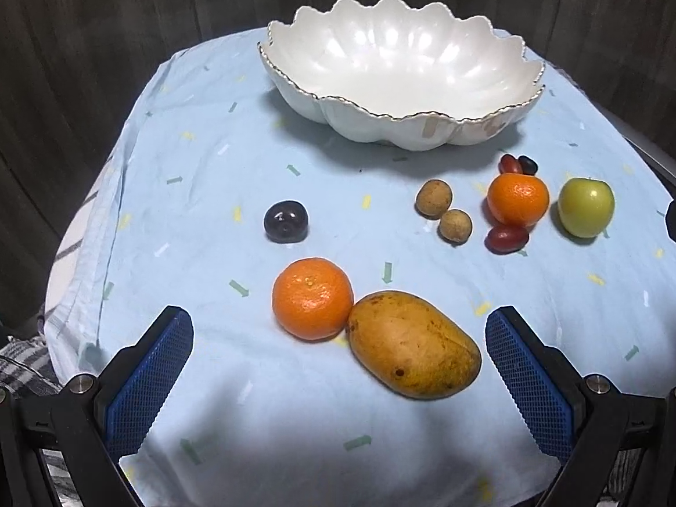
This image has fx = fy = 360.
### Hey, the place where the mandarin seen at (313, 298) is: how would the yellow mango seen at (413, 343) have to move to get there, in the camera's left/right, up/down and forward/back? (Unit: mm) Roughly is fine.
left: 48, up: 18, forward: 19

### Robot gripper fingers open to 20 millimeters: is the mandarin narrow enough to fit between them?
no

